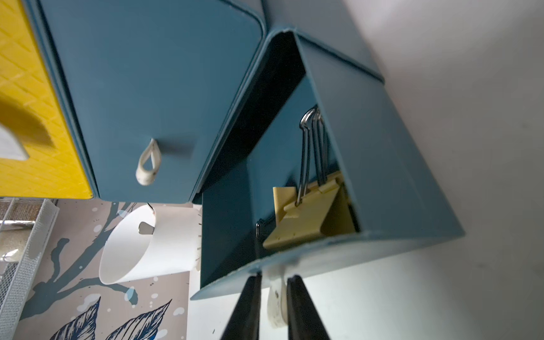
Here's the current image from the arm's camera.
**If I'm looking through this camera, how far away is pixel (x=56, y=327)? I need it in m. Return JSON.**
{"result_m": 0.474}

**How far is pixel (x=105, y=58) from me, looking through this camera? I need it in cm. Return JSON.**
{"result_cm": 8.1}

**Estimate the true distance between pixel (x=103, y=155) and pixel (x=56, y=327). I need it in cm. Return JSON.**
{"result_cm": 60.5}

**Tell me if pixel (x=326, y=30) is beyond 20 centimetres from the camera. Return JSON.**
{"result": false}

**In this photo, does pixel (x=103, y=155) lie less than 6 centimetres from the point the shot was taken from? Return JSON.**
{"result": false}

